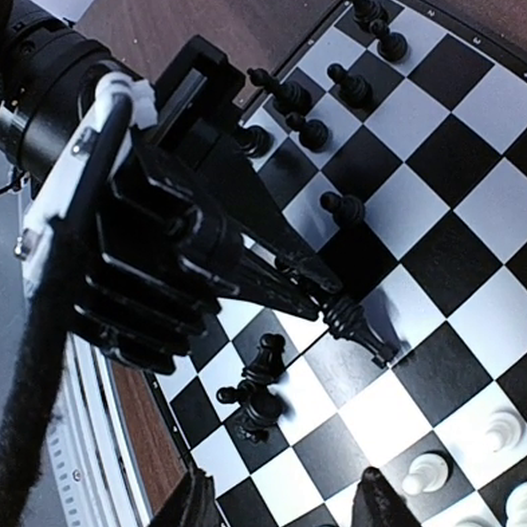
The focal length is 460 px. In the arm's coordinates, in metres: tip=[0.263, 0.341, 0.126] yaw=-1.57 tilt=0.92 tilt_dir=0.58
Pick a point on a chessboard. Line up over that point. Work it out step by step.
Chessboard: at (516, 213)
Going straight down, the gripper lands at: (421, 438)
Gap right in the image ≈ 0.049 m
Gap up in the image ≈ 0.084 m
Image right, in the arm's axes = (cos(yaw), sin(yaw)) = (cos(-1.57), sin(-1.57)) = (0.001, -1.000)
Image up, in the arm's axes = (-sin(yaw), cos(yaw)) = (1.000, 0.001)
Move = gap right × image right + gap up × image up = 0.049 × (0.001, -1.000) + 0.084 × (1.000, 0.001) = (0.084, -0.049) m
Target = tip + move = (0.263, 0.341) + (0.084, -0.049) = (0.347, 0.292) m
Distance to move = √(0.084² + (-0.049)²) = 0.097 m
Already lined up (within 0.02 m)? 0.097 ≥ 0.02, so no
